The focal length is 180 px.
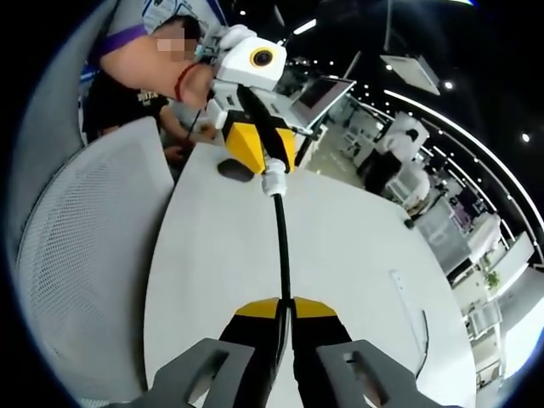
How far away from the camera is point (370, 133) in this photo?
387.6cm

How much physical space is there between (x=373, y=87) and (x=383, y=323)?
5527mm

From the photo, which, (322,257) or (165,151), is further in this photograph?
(165,151)

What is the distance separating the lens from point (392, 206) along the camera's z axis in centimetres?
87.5

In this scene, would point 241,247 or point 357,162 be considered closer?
point 241,247

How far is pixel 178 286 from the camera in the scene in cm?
21.4

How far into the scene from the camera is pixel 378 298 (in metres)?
0.351

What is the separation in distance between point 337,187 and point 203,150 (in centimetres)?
51.3

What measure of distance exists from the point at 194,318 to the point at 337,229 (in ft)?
1.327

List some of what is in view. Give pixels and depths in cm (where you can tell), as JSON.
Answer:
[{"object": "cable", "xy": [281, 247]}, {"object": "gland", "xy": [274, 183], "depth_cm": 13.6}]

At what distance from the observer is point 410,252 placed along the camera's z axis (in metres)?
0.604

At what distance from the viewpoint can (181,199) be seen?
1.079 feet

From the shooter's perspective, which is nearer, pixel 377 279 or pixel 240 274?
pixel 240 274

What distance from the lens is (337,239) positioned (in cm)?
44.9

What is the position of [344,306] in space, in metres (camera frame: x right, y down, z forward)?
(0.127, 0.185, 0.304)

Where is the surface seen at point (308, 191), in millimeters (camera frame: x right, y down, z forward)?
(92, -65, 564)

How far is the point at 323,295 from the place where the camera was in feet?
1.008

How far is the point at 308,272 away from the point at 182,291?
0.231 meters
